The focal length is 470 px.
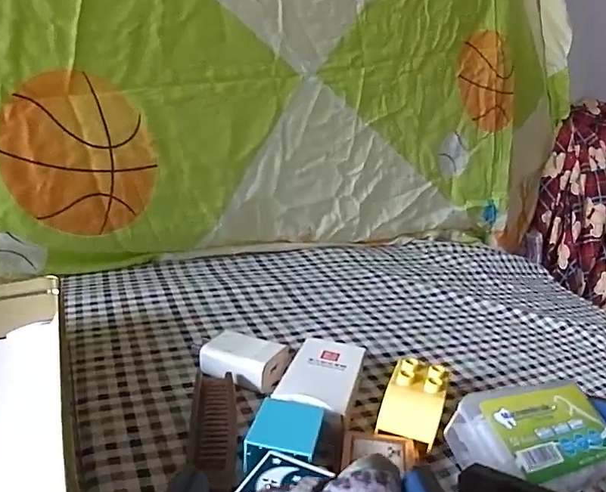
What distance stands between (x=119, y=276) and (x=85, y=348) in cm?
14.7

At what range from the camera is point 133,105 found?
1.304 ft

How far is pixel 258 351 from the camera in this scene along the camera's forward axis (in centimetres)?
28.7

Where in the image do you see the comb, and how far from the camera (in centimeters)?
(215,428), 22.0 centimeters

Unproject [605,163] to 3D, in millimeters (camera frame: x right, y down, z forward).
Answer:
(594, -202, 778)

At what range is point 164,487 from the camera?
0.190m

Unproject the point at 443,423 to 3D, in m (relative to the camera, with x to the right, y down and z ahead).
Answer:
(0.089, 0.107, 0.262)

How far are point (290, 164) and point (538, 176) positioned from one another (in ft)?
1.774

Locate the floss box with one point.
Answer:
(536, 436)

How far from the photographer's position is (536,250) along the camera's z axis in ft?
2.579

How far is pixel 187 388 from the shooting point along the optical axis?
27.5 cm

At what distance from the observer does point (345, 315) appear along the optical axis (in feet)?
1.316

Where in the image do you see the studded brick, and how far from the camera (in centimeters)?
[415, 398], 22.5 centimeters

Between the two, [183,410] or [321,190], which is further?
[321,190]

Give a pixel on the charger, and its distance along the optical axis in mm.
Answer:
(245, 360), 277 mm

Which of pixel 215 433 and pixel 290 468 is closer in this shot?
pixel 290 468

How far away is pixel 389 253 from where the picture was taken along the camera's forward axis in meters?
0.578

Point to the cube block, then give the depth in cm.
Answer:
(283, 440), 19.2 cm

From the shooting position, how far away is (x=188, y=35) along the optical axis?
405mm

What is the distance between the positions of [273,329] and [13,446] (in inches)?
8.58

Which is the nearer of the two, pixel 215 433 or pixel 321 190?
pixel 215 433

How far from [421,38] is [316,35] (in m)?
0.156
